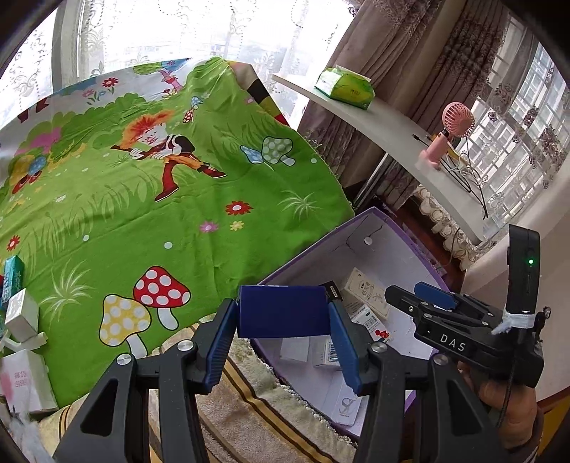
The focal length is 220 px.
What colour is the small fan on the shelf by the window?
Pink
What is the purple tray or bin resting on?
It rests on a bed or similar soft surface with a brown, cream and striped cover.
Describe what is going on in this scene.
A gripper with black fingers is holding a dark blue item above a purple bin that has several small boxes and packets in it. Beside it is a green cloth printed with mushrooms, flowers and a cartoon character, with a few more boxes at its left edge. On the right, a hand holds another black handheld device, and curtained windows and a narrow shelf are in the background.
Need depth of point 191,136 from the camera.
13.7 inches
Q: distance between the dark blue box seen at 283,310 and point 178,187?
10.0 inches
